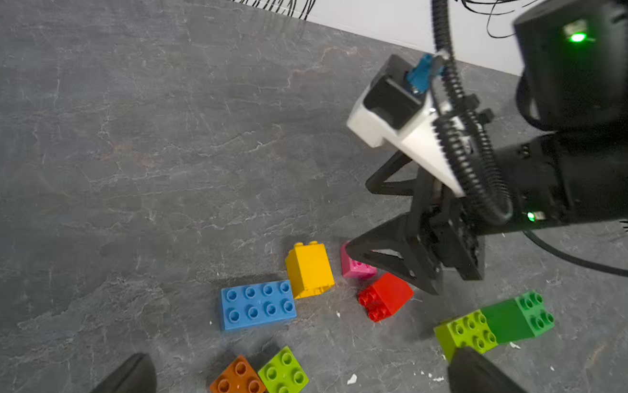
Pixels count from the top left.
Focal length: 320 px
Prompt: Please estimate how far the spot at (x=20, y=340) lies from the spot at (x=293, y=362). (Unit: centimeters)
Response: 19.9

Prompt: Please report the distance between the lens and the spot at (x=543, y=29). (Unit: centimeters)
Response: 16.3

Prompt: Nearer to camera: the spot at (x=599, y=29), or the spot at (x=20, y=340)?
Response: spot at (x=599, y=29)

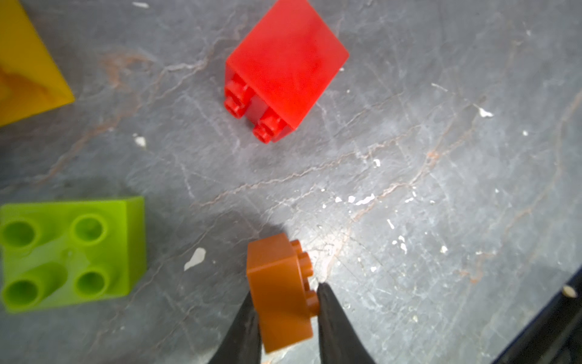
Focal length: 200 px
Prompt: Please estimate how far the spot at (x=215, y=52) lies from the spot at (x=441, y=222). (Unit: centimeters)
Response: 17.5

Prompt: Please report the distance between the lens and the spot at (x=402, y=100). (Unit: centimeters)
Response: 13.1

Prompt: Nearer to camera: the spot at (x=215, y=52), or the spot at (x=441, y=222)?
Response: spot at (x=215, y=52)

